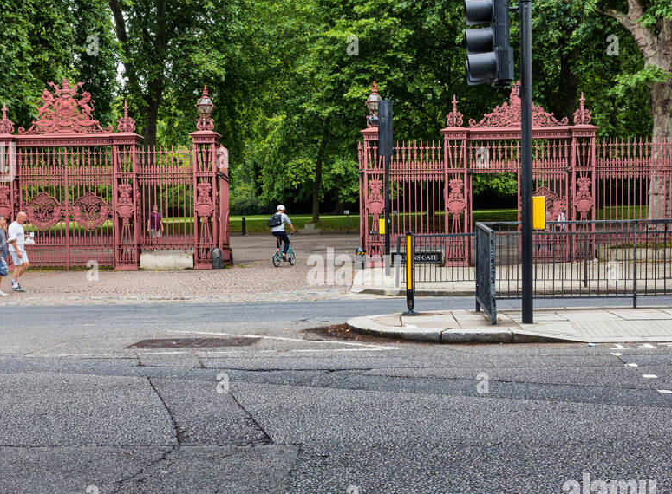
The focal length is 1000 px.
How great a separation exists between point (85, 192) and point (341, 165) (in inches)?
858

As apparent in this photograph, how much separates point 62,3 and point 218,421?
104ft

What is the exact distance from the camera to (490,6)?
39.2ft

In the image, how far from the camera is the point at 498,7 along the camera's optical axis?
11793 mm

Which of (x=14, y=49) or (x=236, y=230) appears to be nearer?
(x=14, y=49)

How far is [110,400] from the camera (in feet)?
26.2

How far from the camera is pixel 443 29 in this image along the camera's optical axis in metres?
38.1

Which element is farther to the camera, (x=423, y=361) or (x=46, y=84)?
(x=46, y=84)

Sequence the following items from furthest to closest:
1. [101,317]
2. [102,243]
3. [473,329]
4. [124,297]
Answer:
[102,243], [124,297], [101,317], [473,329]

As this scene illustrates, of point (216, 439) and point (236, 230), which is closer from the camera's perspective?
point (216, 439)

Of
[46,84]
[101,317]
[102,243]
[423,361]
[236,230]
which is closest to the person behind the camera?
[423,361]

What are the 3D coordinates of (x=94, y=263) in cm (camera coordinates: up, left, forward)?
(-46, 646, 2676)

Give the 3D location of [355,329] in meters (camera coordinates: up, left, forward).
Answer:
(-1.08, -0.25, 12.89)

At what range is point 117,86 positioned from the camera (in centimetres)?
4108

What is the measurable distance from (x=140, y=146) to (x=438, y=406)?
2365 cm

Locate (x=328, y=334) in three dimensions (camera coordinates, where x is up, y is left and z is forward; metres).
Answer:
(-1.13, 0.10, 12.89)

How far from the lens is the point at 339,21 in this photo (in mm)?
38361

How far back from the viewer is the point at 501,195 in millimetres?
68058

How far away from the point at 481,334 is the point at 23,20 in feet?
82.5

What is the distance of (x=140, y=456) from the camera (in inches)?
238

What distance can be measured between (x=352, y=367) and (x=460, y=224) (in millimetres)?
15866

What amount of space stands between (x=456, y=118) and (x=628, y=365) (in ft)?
52.9

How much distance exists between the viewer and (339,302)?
1765 centimetres
